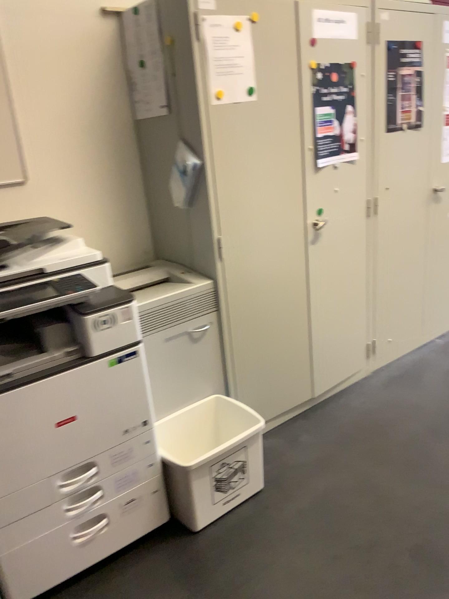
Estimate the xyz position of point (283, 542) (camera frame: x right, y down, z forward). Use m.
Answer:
(0.21, 0.88, 1.76)

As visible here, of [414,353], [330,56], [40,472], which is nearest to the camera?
[40,472]

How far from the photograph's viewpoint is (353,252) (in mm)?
2549

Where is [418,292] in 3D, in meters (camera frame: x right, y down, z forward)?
(1.15, 0.00, 2.94)

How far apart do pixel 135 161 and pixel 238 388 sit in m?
1.12

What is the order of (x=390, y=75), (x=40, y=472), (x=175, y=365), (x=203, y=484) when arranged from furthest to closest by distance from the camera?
(x=390, y=75), (x=175, y=365), (x=203, y=484), (x=40, y=472)

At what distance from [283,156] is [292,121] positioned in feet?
0.50

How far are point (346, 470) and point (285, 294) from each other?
0.80 metres

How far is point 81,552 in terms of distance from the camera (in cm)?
167

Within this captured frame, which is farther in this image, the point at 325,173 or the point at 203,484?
the point at 325,173

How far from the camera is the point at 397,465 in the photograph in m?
2.08

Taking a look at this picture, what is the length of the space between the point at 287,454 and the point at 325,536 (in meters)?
0.49

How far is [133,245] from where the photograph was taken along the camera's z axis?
2316 millimetres

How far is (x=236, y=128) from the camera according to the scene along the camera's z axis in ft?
6.39

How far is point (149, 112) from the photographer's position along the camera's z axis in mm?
2018

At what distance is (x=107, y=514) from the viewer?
1.70m

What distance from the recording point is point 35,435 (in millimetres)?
1479

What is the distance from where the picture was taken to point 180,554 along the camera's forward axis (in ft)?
5.74

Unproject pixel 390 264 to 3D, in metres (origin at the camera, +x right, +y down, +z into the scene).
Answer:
(0.95, -0.16, 2.82)

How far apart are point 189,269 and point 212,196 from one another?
1.22 ft

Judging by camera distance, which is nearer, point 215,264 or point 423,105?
point 215,264

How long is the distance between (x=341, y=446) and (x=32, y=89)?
197cm

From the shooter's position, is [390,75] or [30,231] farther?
[390,75]
